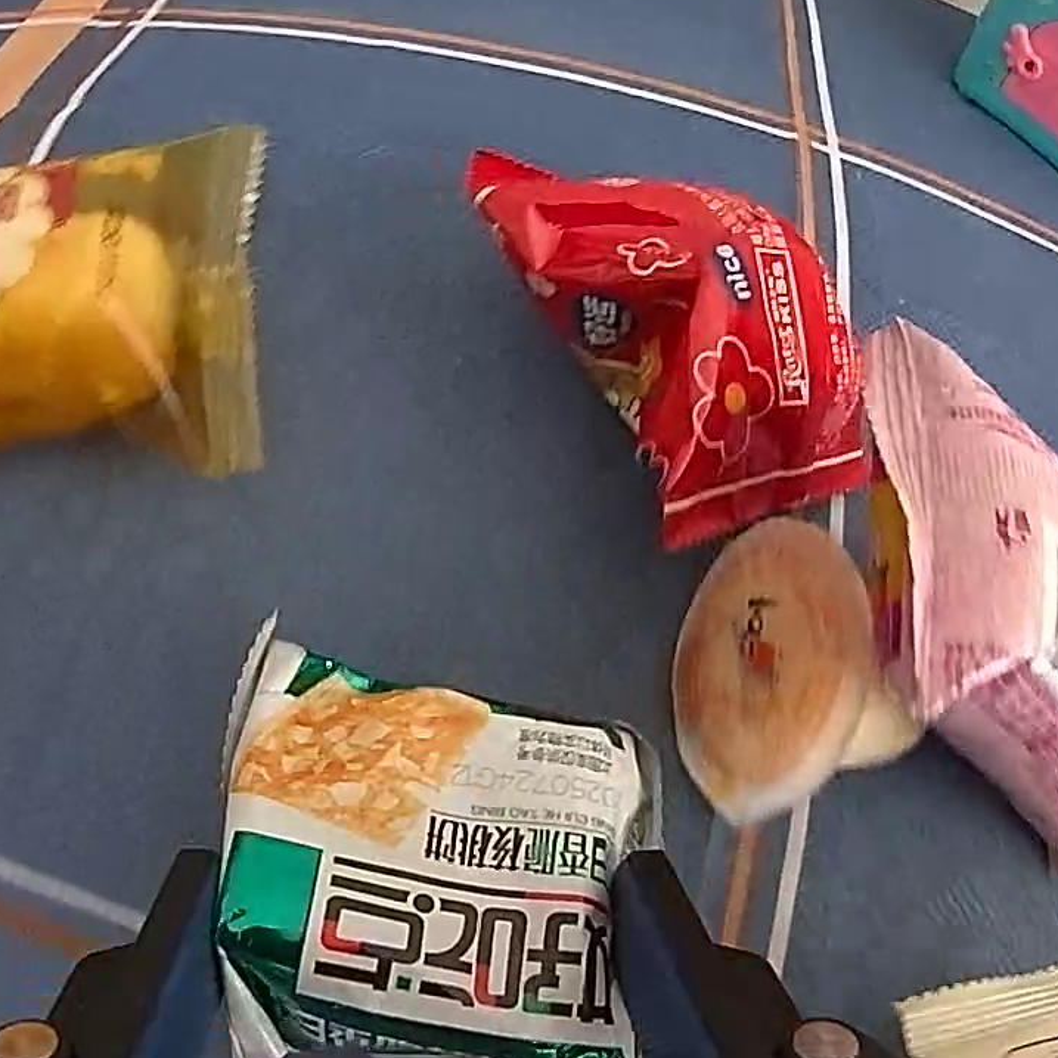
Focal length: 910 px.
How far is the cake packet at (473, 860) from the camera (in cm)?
11.9
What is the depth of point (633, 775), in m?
0.123
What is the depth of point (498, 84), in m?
0.204
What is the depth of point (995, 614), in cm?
9.5
